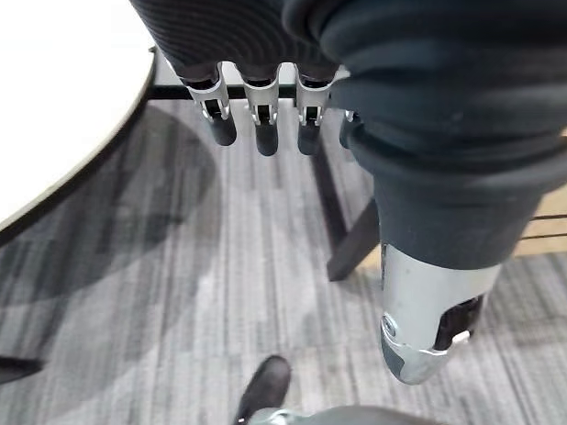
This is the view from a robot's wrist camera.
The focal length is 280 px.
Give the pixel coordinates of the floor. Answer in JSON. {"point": [178, 283]}
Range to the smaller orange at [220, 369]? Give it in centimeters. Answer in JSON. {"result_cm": null}
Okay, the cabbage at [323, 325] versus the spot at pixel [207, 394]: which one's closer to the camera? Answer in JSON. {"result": null}
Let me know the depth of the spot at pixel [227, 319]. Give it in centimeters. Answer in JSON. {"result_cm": 63.1}
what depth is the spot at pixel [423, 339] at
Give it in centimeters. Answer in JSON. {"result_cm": 9.6}
